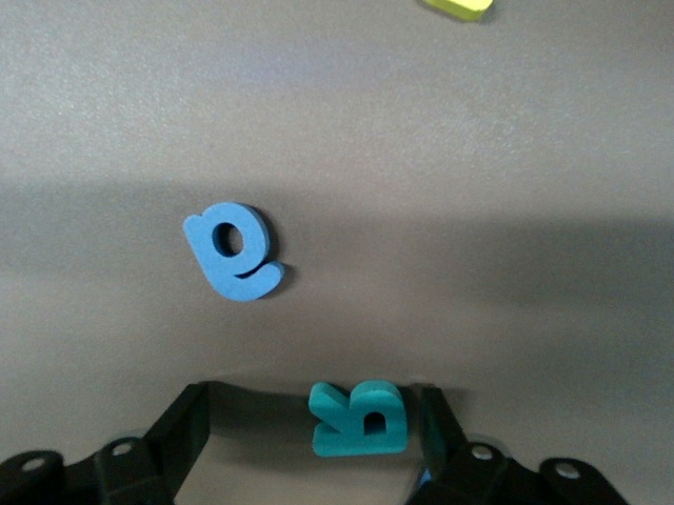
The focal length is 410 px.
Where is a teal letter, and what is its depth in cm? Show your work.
Pixel: (361, 419)
Opposite edges: (320, 419), (406, 416)
Span in the image = sqrt((406 - 320)^2 + (419 - 416)^2) = 86 px
True span ≈ 3.0 cm
Depth = focal length * true span / span in the image = 410 * 3.0 / 86 = 14.3 cm
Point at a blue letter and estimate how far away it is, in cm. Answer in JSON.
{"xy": [234, 249], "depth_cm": 13.5}
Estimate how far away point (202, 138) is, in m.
0.13
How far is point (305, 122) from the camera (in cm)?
12.7
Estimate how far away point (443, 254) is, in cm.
13.5
